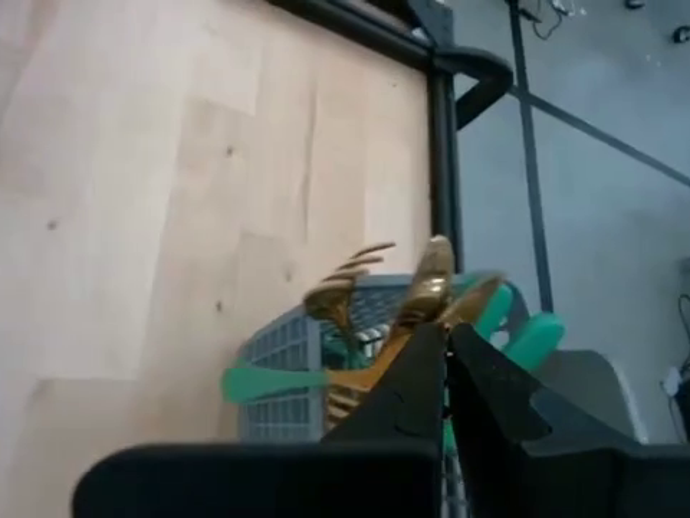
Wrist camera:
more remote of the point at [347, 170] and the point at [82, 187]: the point at [347, 170]
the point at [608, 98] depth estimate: 2296 mm
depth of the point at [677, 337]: 1992 mm
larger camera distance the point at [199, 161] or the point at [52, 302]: the point at [199, 161]
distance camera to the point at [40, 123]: 291 mm
